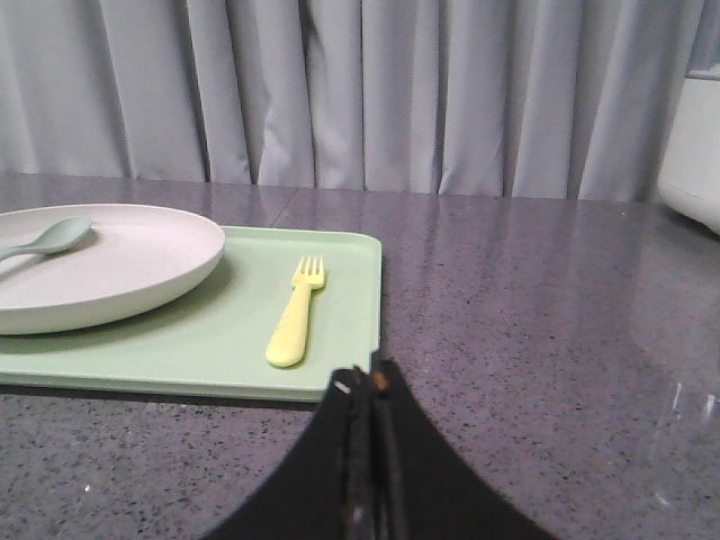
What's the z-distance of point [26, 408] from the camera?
281 mm
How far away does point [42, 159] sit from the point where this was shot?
775 mm
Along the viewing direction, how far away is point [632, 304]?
428 mm
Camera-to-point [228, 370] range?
317 mm
